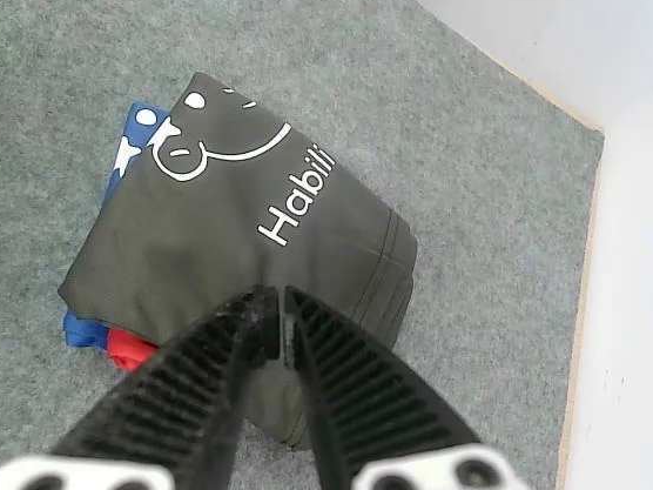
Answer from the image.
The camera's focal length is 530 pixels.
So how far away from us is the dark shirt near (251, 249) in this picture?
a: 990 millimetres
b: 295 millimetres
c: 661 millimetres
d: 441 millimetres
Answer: b
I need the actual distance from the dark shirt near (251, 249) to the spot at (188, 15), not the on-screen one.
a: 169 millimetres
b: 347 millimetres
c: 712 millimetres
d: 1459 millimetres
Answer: a
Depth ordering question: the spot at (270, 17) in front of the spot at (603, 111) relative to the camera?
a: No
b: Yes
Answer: b
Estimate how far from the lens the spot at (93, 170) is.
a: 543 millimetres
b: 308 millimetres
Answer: b
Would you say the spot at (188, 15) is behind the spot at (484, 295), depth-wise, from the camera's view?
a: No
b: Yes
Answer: a
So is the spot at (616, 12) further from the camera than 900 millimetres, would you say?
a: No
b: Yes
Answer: a
